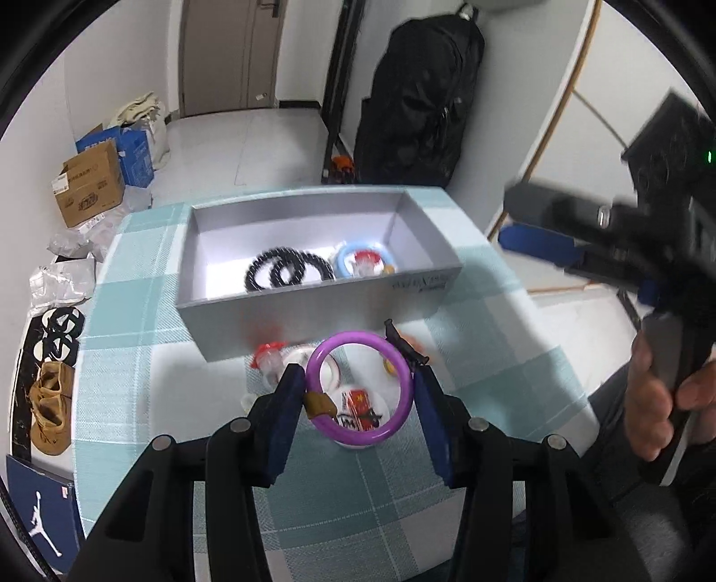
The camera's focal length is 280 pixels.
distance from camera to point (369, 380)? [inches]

Close to 7.1 in.

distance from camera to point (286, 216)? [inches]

Close to 8.2 in.

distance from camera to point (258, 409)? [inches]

Close to 3.3 in.

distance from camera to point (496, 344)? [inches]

Close to 8.5 in.

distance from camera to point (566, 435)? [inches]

Close to 6.6 in.

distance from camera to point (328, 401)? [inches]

Close to 4.4 in.

